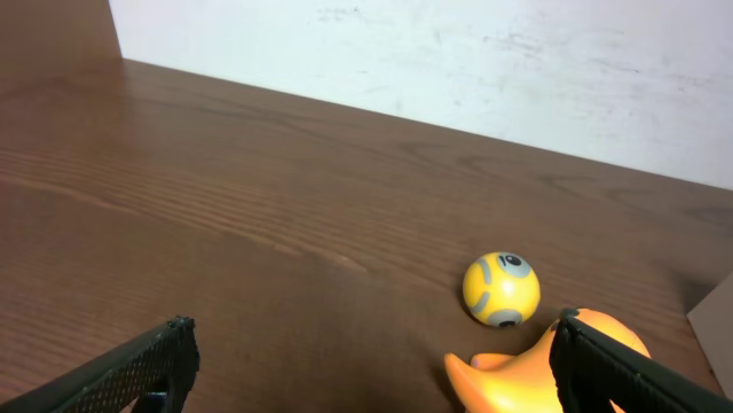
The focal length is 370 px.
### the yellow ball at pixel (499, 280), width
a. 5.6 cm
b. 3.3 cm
a. 5.6 cm

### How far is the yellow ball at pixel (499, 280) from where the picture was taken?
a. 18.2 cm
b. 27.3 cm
b. 27.3 cm

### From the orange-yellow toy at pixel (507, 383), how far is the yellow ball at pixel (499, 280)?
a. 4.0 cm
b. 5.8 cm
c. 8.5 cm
c. 8.5 cm

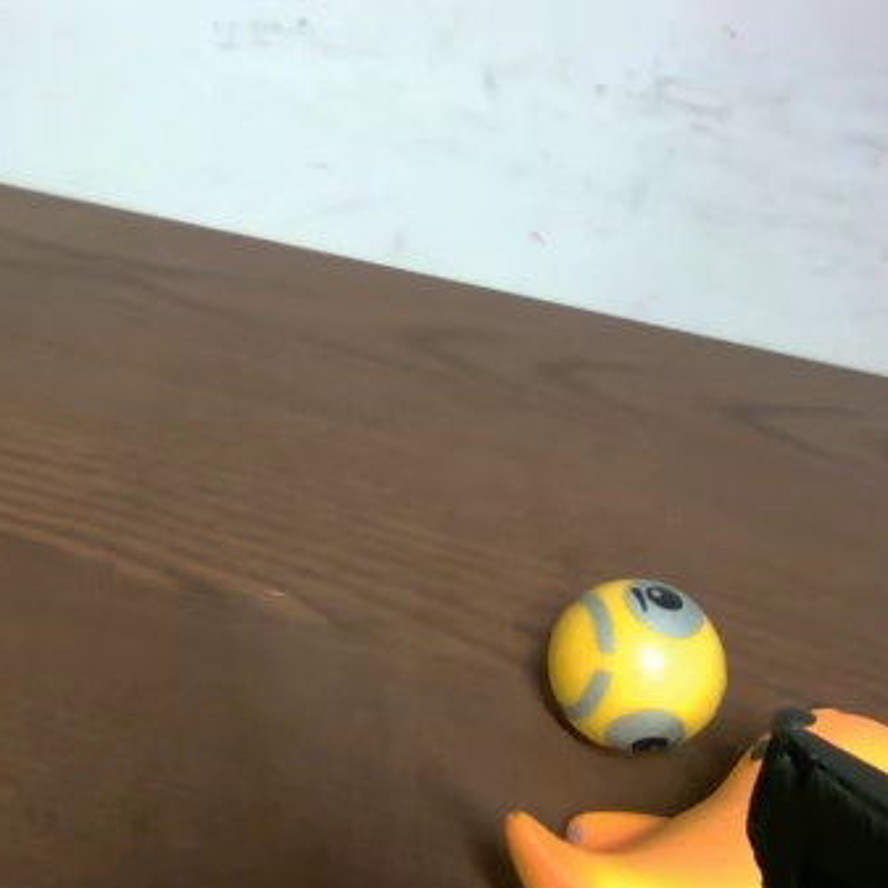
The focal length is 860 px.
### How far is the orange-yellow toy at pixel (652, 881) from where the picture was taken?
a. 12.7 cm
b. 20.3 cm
b. 20.3 cm

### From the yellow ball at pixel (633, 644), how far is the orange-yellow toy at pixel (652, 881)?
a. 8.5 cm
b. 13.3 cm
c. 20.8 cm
a. 8.5 cm

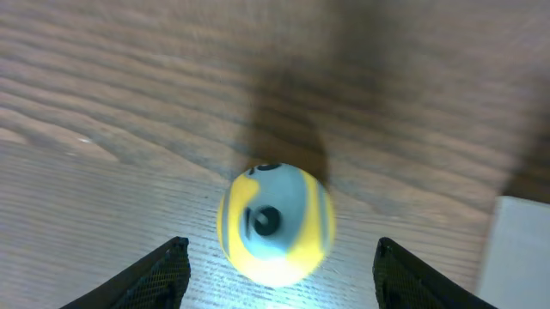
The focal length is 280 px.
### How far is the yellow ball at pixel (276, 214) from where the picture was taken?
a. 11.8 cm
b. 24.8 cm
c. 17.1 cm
a. 11.8 cm

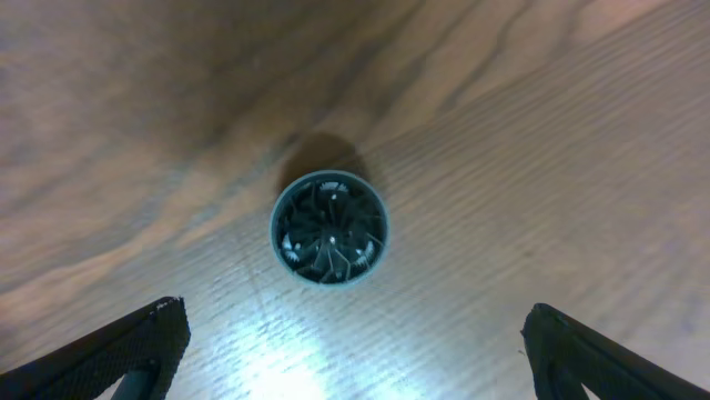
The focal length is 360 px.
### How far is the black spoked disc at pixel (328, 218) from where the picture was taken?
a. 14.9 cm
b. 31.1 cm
a. 14.9 cm

